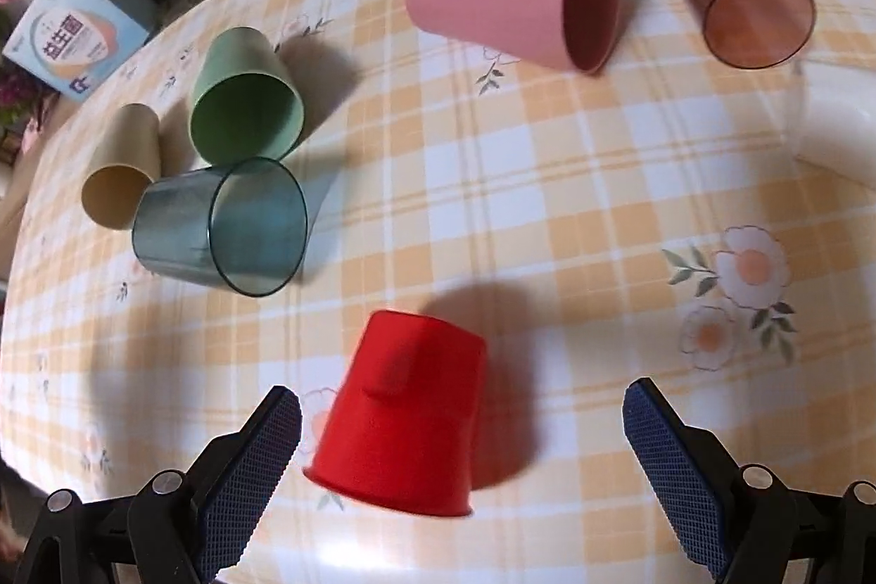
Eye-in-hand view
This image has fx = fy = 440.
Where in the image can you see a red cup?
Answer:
column 402, row 419
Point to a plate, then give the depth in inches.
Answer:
no plate in this image
